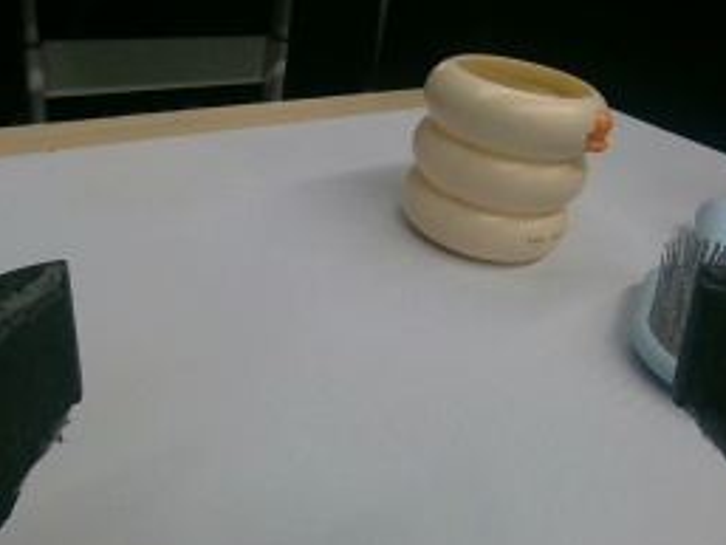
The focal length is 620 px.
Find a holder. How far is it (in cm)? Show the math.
Position in the image: (504, 159)
Endpoints: (412, 139), (585, 180)
Size in pixels = sqrt((585 - 412)**2 + (180 - 139)**2) = 178 px
Real size ~ 9.8 cm
Depth = focal length * real size / size in pixels = 620 * 9.8 / 178 = 34.1 cm
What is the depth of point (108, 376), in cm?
23.9
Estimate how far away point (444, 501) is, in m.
0.214
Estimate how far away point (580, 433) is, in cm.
25.4
